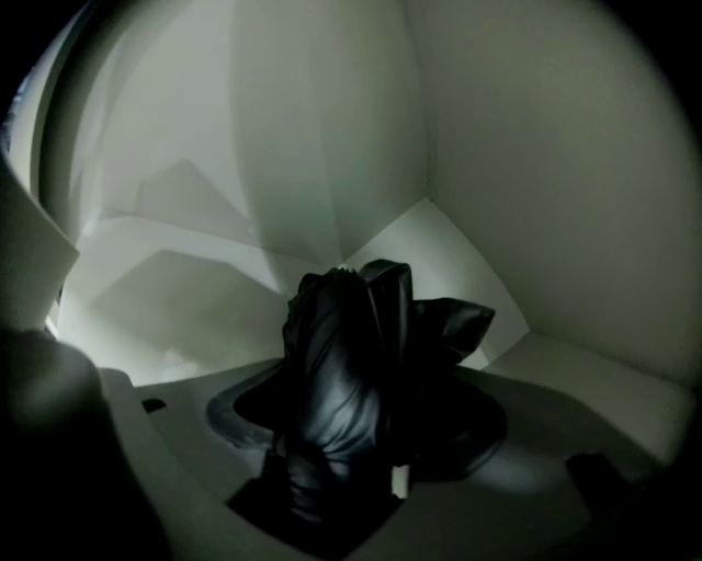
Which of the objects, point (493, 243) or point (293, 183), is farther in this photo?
point (493, 243)

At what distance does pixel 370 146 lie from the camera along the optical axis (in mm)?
137

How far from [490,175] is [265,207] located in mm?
240

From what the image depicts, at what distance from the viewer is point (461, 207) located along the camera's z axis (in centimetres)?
22.3

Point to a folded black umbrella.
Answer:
(341, 340)

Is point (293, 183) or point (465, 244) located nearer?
point (293, 183)

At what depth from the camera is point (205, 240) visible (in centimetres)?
11.4

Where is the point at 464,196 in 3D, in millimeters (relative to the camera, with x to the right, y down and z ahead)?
(164, -118, 200)

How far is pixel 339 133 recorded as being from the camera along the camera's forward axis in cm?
11.1

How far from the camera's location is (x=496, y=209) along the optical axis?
0.162 m

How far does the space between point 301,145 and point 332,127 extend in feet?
0.096

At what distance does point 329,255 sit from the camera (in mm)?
271

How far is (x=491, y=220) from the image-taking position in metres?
0.181

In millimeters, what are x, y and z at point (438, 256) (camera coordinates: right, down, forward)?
(153, -36, 272)

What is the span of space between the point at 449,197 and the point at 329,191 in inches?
7.85

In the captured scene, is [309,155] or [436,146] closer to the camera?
[309,155]

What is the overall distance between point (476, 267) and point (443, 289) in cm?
7.2

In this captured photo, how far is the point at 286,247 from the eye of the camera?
0.642 feet
